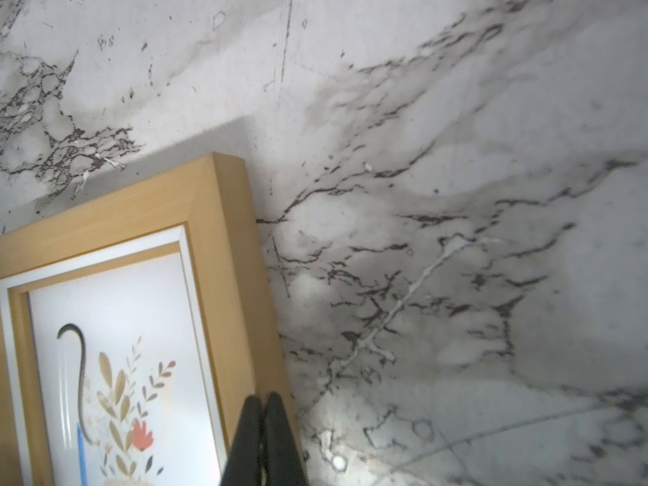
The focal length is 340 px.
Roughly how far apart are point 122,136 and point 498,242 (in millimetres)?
119

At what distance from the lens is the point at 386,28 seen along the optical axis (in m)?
0.087

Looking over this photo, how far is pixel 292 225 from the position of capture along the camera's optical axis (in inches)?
3.84

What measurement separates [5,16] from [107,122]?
0.075 metres

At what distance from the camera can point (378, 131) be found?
0.090 metres

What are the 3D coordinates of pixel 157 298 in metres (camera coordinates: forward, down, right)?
(0.104, 0.017, -0.055)

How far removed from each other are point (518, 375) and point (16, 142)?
193 millimetres

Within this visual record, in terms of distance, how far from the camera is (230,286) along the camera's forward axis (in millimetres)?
89

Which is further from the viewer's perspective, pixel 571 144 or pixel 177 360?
pixel 177 360

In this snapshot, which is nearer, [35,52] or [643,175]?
[643,175]

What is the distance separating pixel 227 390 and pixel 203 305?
0.023m

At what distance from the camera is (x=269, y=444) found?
7.4 cm

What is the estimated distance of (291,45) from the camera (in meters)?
0.093

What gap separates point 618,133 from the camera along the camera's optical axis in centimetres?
7.9

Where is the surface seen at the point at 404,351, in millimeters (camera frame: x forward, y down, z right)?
(93, 26, 19)

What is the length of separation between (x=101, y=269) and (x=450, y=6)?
125mm

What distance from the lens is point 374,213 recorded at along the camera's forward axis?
0.301 ft

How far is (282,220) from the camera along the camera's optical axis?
98 mm

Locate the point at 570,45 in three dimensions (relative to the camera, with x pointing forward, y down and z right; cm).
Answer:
(8.0, -3.9, 5.1)

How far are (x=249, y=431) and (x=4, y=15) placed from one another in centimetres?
18.3

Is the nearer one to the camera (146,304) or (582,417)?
(582,417)
